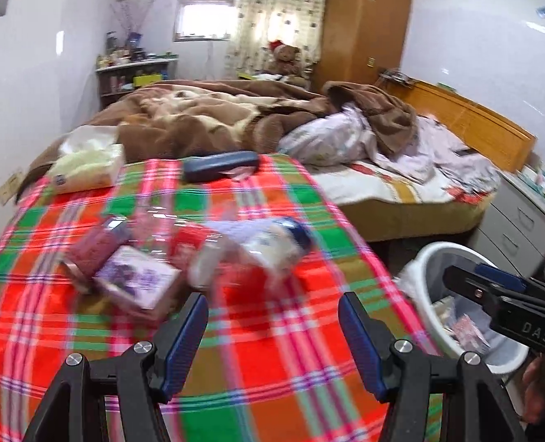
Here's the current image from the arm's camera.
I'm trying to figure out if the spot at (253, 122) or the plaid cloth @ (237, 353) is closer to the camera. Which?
The plaid cloth @ (237, 353).
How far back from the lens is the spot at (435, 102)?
~139.8 centimetres.
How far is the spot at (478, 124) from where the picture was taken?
~107.4 centimetres.
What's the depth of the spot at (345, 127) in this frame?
~77.3 centimetres.
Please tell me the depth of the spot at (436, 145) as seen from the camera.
~108.2 centimetres.
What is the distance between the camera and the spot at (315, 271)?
~27.8 centimetres.
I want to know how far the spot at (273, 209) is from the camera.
~36.6 centimetres.
